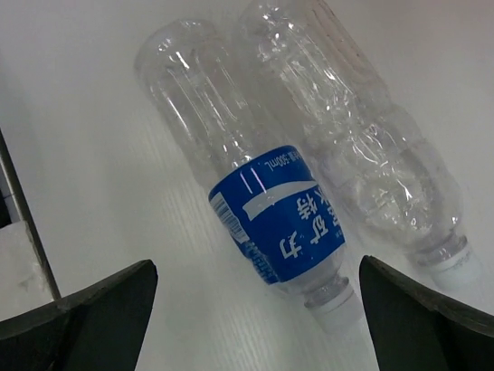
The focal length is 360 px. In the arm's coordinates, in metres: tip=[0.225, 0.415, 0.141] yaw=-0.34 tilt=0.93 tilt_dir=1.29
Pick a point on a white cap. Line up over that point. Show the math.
White cap: pixel (461, 269)
Where the gripper would land: (268, 259)
Gap right in the picture ≈ 0.116 m
Gap up in the picture ≈ -0.009 m
Picture right, in the arm's axes = (cos(yaw), sin(yaw)) = (cos(-0.34), sin(-0.34)) = (0.943, -0.333)
Picture up, in the arm's axes = (-sin(yaw), cos(yaw)) = (0.333, 0.943)
Move = gap right * picture right + gap up * picture up = 0.116 * (0.943, -0.333) + (-0.009) * (0.333, 0.943) = (0.106, -0.047) m
New position = tip + move = (0.225, 0.415) + (0.106, -0.047) = (0.331, 0.368) m
Length of the move = sqrt(0.106^2 + (-0.047)^2) = 0.116 m
Lined up already (within 0.02 m)? 0.116 >= 0.02, so no
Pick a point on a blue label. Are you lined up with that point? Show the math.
Blue label: pixel (274, 210)
Where the gripper would land: (268, 259)
Gap right in the picture ≈ 0.004 m
Gap up in the picture ≈ 0.027 m
Picture right, in the arm's axes = (cos(yaw), sin(yaw)) = (cos(-0.34), sin(-0.34)) = (0.943, -0.333)
Picture up, in the arm's axes = (-sin(yaw), cos(yaw)) = (0.333, 0.943)
Move = gap right * picture right + gap up * picture up = 0.004 * (0.943, -0.333) + 0.027 * (0.333, 0.943) = (0.013, 0.024) m
New position = tip + move = (0.225, 0.415) + (0.013, 0.024) = (0.238, 0.439) m
Length of the move = sqrt(0.013^2 + 0.024^2) = 0.027 m
Lined up (within 0.02 m)? 0.027 >= 0.02, so no
